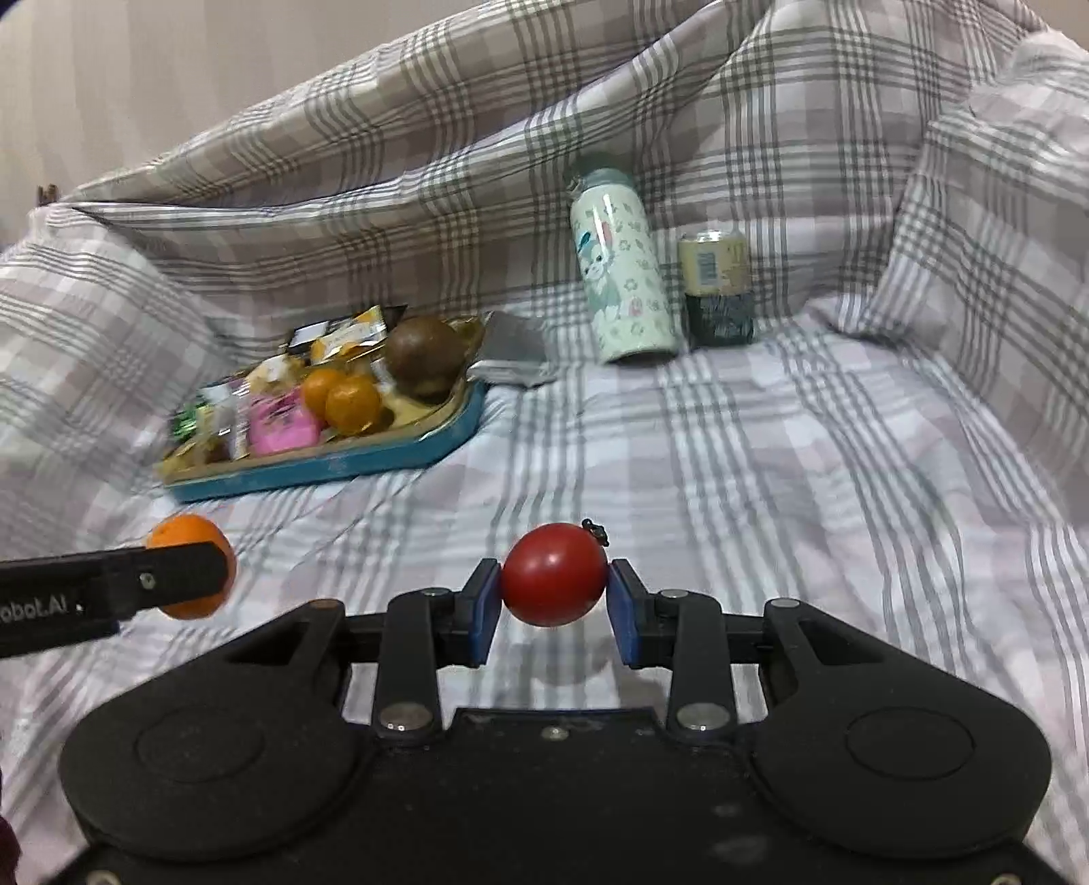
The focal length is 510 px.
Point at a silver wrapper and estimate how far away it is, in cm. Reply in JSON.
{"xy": [514, 351], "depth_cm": 39.9}
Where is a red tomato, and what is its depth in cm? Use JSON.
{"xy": [555, 574], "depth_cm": 13.2}
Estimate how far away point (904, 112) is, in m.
0.274
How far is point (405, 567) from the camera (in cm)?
25.5
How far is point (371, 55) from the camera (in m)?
0.339
